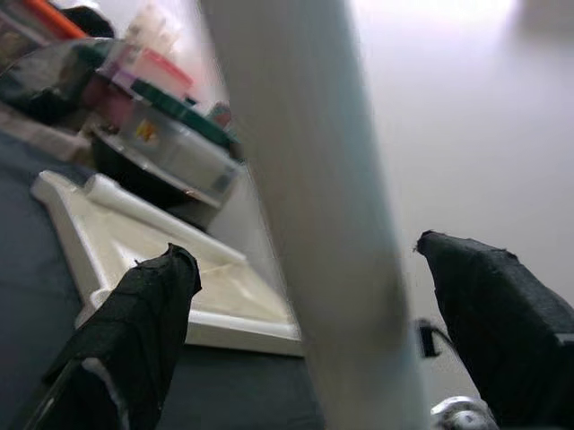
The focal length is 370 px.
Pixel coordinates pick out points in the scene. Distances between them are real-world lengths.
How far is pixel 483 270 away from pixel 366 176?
0.032 meters

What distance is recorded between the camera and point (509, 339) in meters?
0.068

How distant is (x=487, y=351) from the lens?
0.074 metres

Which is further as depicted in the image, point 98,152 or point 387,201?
point 98,152

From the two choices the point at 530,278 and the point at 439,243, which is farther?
the point at 439,243

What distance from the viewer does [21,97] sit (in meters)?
0.982

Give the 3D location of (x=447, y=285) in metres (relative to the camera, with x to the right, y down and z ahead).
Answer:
(0.038, 0.017, 0.088)

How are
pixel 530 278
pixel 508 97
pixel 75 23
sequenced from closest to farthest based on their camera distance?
pixel 530 278
pixel 508 97
pixel 75 23

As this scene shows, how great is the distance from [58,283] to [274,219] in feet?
1.466

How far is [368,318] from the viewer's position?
0.300ft

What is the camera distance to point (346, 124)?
0.079m

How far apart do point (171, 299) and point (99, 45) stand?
4.156 ft

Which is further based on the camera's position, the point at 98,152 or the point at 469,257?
the point at 98,152

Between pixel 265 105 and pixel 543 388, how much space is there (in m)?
0.073

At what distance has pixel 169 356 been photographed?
83 mm

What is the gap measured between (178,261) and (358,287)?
0.045 metres

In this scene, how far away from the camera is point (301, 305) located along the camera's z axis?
0.090 meters

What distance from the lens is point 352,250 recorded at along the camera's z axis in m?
0.086

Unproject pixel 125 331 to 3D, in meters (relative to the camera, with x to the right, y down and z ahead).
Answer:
(-0.029, 0.020, 0.064)

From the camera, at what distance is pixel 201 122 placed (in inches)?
40.42

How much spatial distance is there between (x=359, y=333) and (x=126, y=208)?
2.230ft

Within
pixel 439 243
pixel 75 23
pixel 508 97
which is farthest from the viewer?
pixel 75 23

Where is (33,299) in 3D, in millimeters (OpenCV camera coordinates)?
(-267, 88, 378)
